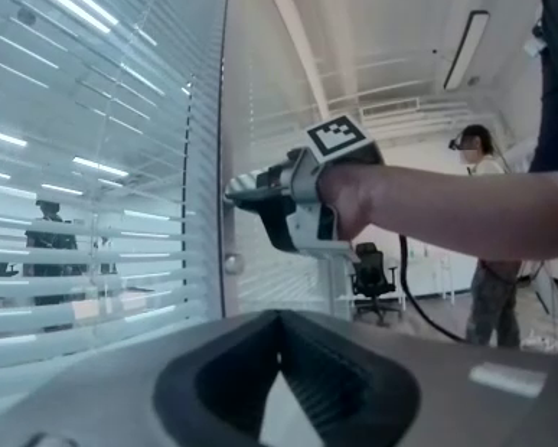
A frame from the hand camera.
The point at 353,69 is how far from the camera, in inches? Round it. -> 101 in
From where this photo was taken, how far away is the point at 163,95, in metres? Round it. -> 0.23 m
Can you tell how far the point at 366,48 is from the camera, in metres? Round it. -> 2.18 m
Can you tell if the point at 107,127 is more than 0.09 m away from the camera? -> yes
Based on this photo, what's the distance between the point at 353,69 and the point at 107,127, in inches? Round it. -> 134 in
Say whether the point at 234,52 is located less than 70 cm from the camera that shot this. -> yes
